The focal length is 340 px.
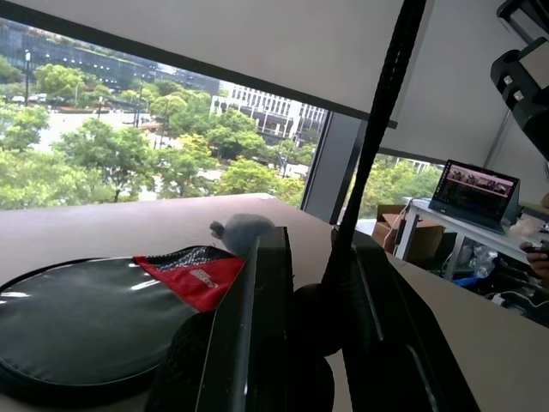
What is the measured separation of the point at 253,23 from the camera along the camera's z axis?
71.4 centimetres

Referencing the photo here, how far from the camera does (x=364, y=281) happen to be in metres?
0.069

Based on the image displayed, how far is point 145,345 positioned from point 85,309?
6.3cm

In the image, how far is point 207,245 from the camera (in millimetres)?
457

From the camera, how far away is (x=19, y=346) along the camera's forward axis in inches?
9.16

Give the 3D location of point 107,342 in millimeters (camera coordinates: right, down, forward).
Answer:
(-128, 103, 258)

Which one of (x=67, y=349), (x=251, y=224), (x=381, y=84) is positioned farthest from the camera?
(x=251, y=224)

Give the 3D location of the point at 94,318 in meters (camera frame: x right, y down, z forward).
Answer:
(-0.148, 0.091, 0.276)

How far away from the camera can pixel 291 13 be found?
0.766 metres

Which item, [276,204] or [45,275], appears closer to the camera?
[45,275]

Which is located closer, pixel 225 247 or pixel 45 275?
pixel 45 275

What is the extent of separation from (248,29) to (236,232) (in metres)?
0.487

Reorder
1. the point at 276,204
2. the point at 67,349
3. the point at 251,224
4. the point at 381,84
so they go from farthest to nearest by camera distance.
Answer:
the point at 276,204 > the point at 251,224 > the point at 67,349 > the point at 381,84

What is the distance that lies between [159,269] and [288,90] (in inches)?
24.47

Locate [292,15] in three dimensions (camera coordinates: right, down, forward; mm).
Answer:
(38, -436, 771)

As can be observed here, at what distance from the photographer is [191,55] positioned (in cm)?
64.2

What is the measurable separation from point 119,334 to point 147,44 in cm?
49.6

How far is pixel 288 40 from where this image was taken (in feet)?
2.586

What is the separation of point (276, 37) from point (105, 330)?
0.704 metres

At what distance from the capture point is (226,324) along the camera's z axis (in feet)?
0.204

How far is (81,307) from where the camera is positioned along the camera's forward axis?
0.283 m

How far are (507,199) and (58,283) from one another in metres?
1.435
